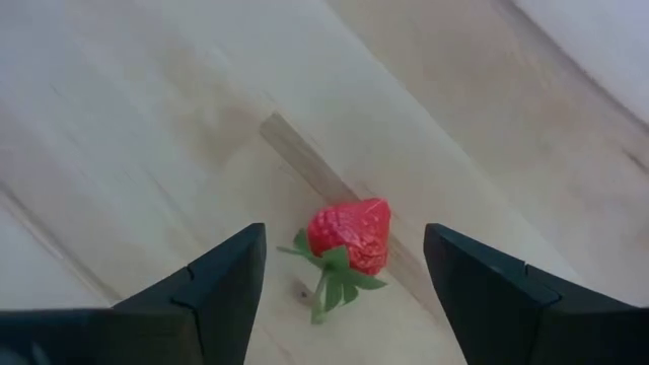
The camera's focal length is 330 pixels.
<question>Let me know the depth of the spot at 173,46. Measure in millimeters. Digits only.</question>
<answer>140</answer>
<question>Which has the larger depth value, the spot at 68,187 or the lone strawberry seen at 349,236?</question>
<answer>spot at 68,187</answer>
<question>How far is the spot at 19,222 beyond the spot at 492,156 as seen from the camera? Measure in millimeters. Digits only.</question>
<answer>27</answer>
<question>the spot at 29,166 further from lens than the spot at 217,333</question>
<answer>Yes</answer>
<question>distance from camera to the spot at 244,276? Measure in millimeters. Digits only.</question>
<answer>79</answer>
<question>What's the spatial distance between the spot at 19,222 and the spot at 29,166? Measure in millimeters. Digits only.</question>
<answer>28</answer>
